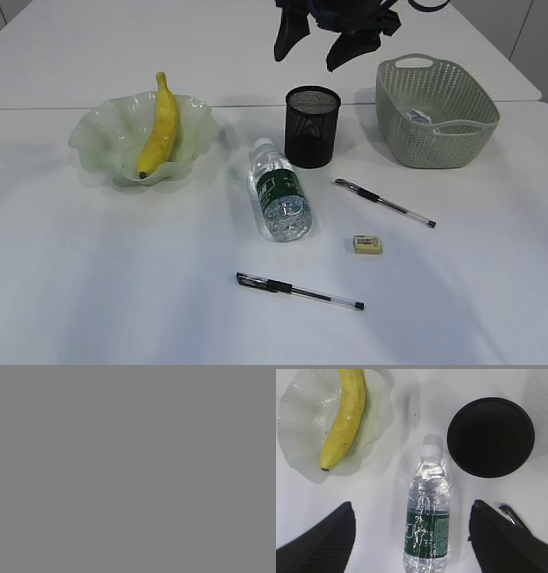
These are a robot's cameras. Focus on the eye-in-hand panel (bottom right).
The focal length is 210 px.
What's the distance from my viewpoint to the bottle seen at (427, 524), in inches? 10.6 inches.
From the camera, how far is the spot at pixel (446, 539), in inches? 11.1 inches.
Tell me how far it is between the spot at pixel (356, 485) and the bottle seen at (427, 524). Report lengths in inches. 6.7 inches.
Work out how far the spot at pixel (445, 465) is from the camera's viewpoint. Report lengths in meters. 0.328 meters.
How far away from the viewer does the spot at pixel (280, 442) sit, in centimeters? 37.5 centimeters.
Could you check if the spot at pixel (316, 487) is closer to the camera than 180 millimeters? No.
